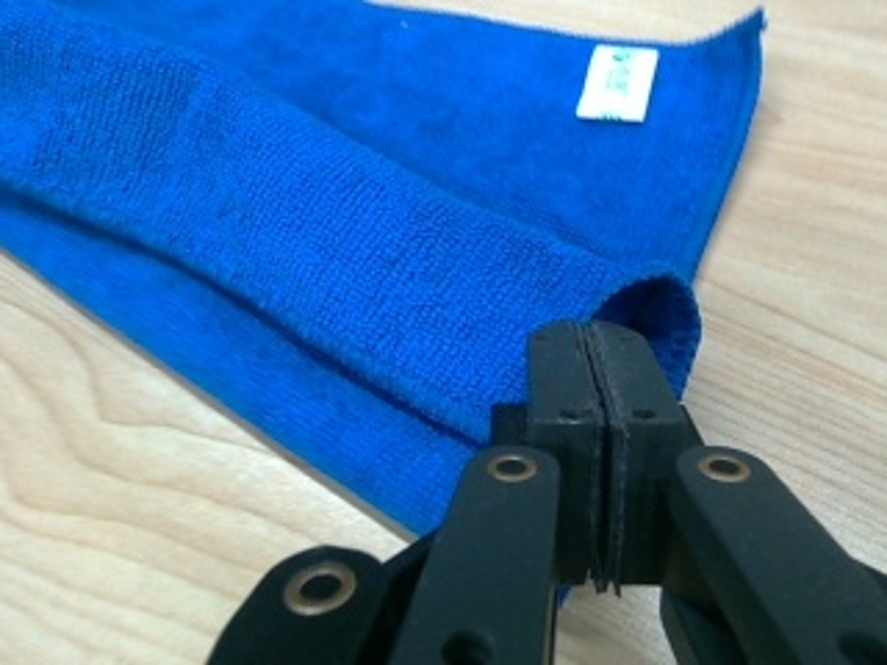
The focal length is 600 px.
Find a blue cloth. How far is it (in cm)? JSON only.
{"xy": [306, 181], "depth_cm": 15.2}
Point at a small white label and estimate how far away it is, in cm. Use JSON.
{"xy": [616, 90], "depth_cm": 18.6}
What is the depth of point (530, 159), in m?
0.178
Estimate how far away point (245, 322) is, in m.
0.155
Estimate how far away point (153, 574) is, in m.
0.130
